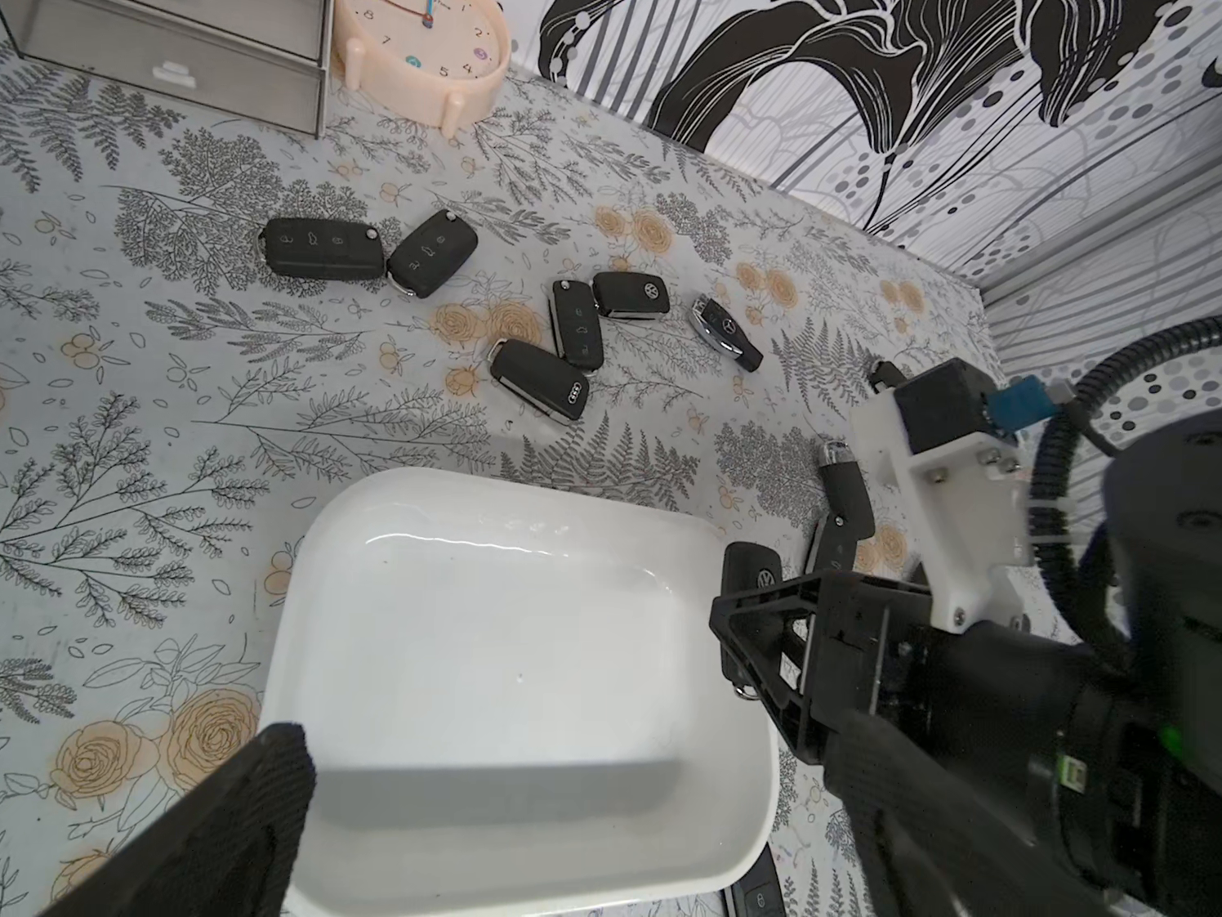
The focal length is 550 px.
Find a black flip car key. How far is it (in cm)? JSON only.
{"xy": [573, 309], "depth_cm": 39.2}
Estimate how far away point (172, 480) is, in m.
0.269
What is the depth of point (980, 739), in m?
0.166
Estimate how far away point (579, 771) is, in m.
0.301
